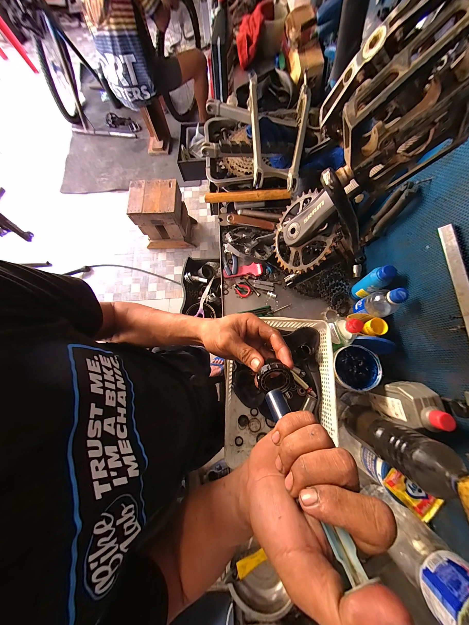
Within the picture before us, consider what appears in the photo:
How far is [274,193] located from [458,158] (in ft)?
1.25

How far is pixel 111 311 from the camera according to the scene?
385 millimetres

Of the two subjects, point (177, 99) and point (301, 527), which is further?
point (177, 99)

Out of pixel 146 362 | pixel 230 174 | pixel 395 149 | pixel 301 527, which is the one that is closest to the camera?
pixel 301 527

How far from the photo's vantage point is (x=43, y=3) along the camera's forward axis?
1.41 m

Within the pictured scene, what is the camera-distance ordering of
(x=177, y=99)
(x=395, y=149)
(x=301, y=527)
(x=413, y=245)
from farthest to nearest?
(x=177, y=99) > (x=413, y=245) > (x=395, y=149) > (x=301, y=527)

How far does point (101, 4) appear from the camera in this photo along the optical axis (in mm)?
1001

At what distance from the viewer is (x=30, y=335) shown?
192mm

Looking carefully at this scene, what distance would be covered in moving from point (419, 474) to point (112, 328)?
55.7cm

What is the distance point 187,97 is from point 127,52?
0.65 m

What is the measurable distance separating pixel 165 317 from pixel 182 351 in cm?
20.4

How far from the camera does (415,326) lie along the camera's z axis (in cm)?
43.0

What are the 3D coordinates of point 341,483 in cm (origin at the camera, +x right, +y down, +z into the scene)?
(7.5, 12.1, 14.1)

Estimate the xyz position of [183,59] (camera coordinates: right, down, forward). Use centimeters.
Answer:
(-33.3, -164.3, 129.5)

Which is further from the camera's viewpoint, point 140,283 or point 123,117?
point 123,117

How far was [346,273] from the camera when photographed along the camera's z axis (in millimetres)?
583

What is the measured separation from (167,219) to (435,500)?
1563 millimetres

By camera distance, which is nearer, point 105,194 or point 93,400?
point 93,400

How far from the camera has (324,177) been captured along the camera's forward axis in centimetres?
19.3

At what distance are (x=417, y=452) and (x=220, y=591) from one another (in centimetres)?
109.4

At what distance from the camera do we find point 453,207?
34.6 centimetres

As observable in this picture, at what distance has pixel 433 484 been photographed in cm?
28.8

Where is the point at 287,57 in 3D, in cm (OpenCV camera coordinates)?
(21.8, -104.2, 81.5)
